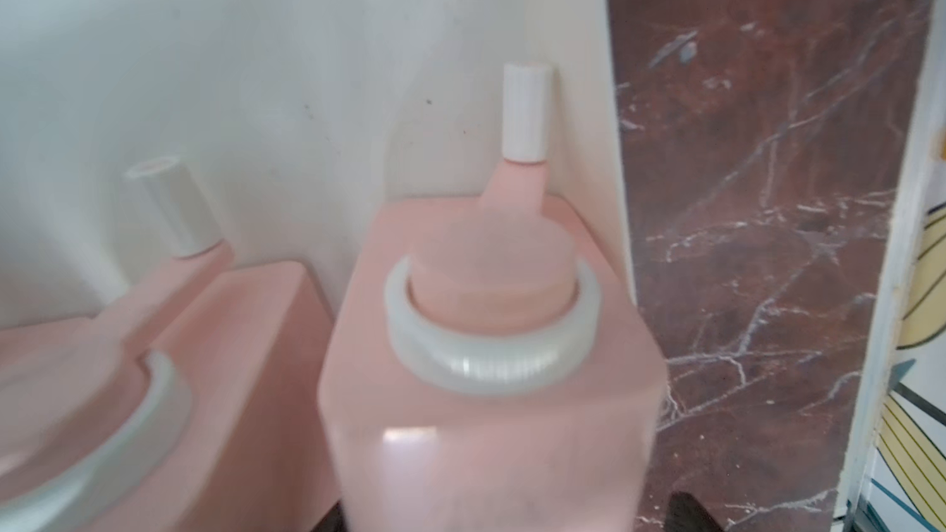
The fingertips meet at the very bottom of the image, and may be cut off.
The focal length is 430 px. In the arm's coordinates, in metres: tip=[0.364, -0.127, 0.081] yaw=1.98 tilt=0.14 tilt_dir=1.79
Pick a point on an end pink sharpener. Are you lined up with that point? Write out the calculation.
End pink sharpener: at (489, 424)
Going straight down, the gripper lands at: (517, 515)
Offset right in the picture: about -0.007 m
Offset up in the picture: about 0.044 m
Picture right, in the arm's axes = (cos(yaw), sin(yaw)) = (cos(1.98), sin(1.98)) = (-0.398, 0.917)
Picture up, in the arm's axes = (-sin(yaw), cos(yaw)) = (-0.917, -0.398)
Move = offset right * picture right + offset up * picture up = -0.007 * (-0.398, 0.917) + 0.044 * (-0.917, -0.398) = (-0.038, -0.024) m
Target = tip + move = (0.364, -0.127) + (-0.038, -0.024) = (0.326, -0.151) m
Length of the move = sqrt((-0.038)^2 + (-0.024)^2) = 0.045 m
Lined up (within 0.02 m)? 0.045 >= 0.02, so no
